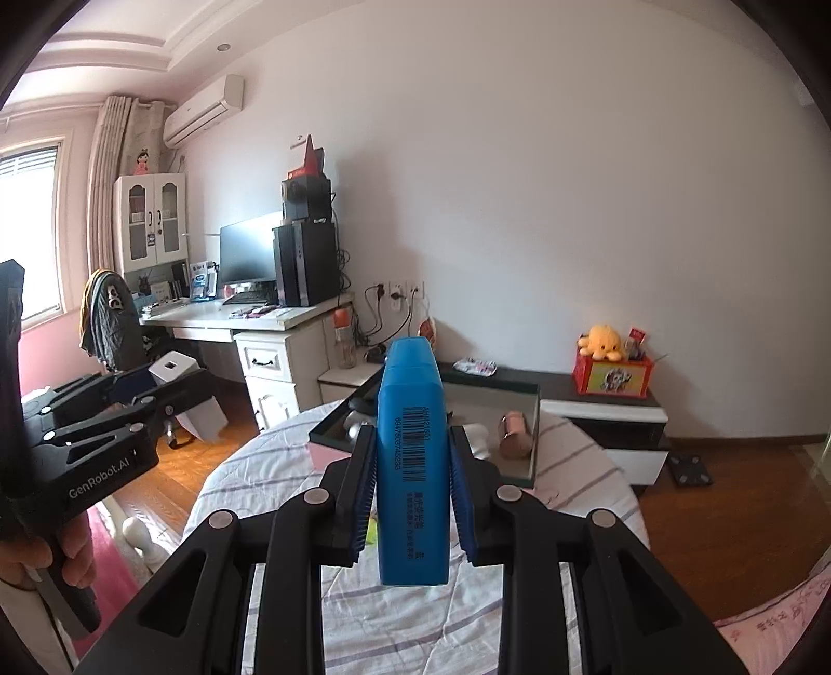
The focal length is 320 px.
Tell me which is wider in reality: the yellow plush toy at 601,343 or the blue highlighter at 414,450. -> yellow plush toy
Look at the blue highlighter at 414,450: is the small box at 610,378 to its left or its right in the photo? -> right
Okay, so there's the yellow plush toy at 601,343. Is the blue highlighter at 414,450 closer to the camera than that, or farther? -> closer
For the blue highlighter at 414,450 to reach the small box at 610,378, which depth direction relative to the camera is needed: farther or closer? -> farther
